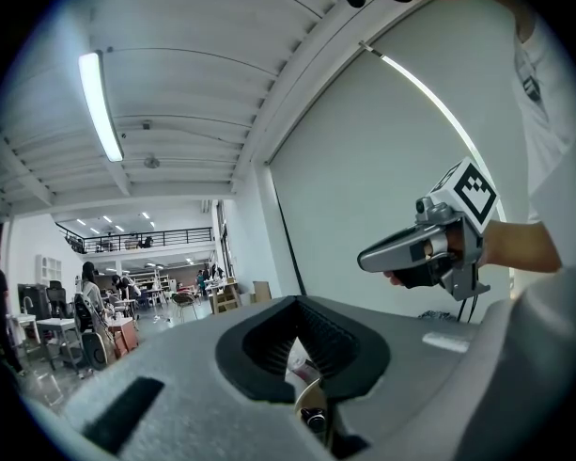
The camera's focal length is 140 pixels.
Operator: Find a bare white wall. Give the pixel, then the depth in m. Don't guess: give 'N/A' if it isn't shown.
Robot: [364, 187], 0.91 m
Operator: What's the range from the camera to pixel [264, 221]?
Robot: about 1.66 m
Operator: i need the depth for pixel [265, 127]
Robot: about 1.44 m
